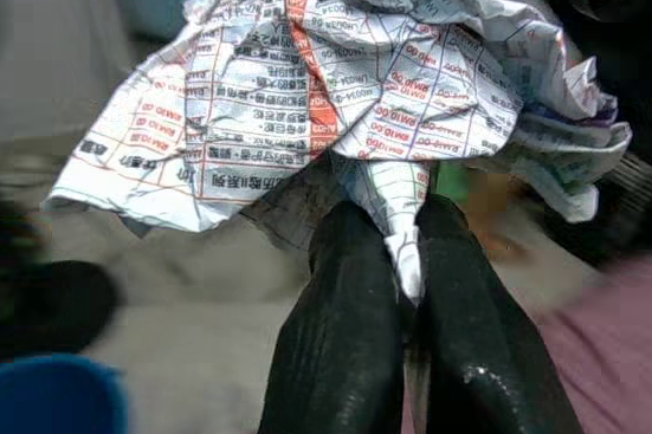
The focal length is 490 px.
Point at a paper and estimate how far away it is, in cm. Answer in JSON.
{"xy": [327, 57], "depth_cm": 9.7}
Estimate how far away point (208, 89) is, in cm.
9.4
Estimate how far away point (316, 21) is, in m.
0.096
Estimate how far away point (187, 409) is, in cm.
85.8
